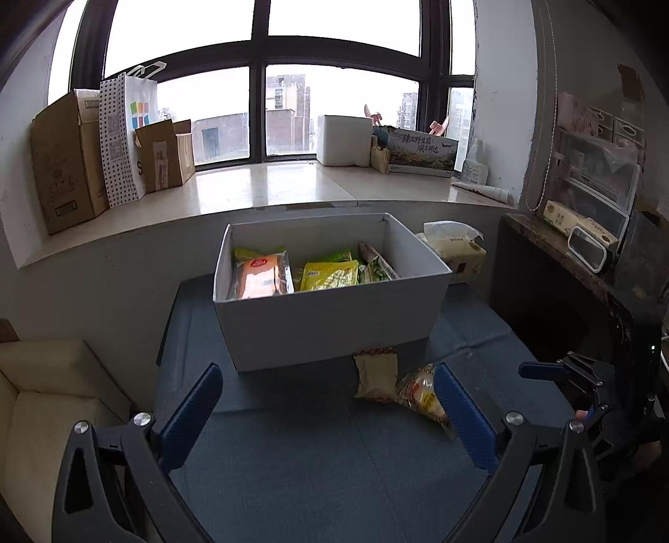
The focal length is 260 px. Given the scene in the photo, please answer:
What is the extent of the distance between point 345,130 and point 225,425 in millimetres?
829

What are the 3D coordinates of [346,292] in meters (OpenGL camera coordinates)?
(0.017, -0.003, -0.270)

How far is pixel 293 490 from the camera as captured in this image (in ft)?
0.640

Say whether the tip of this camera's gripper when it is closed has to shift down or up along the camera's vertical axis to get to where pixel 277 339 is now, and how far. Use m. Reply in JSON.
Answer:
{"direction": "down", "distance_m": 0.022}

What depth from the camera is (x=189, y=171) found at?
0.699 m

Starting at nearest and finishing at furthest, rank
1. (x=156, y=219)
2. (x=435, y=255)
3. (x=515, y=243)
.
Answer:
1. (x=435, y=255)
2. (x=156, y=219)
3. (x=515, y=243)

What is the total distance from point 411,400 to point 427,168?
0.802 meters

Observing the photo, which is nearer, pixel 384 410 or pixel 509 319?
pixel 384 410

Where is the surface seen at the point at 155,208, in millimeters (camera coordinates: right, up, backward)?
(-397, 185, -466)

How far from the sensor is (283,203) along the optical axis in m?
0.456

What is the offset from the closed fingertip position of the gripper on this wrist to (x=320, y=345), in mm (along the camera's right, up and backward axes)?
(-12, -35, -183)

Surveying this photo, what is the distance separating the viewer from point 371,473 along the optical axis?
21.3cm

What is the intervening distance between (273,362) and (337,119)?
0.738 meters

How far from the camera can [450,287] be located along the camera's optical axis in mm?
481

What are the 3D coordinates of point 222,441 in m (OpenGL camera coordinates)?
(-0.119, -0.168, -0.230)

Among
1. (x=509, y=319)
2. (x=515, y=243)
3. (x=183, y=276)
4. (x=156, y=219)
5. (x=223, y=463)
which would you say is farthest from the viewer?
(x=509, y=319)

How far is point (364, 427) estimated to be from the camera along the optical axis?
0.258 metres

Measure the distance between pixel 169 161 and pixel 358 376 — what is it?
2.416ft

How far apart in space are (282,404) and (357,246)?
312mm

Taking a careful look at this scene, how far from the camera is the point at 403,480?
20.4cm

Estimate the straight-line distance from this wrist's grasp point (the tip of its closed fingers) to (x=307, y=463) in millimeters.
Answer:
173

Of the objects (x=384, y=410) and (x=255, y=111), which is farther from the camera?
(x=255, y=111)

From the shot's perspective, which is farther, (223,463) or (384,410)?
(384,410)

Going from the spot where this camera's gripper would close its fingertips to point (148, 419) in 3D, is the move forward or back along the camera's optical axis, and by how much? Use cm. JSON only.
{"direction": "back", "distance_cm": 6.9}

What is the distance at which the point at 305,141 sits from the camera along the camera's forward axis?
89.2cm

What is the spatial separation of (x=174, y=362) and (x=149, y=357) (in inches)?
14.58

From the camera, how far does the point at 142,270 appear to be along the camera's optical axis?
1.396ft
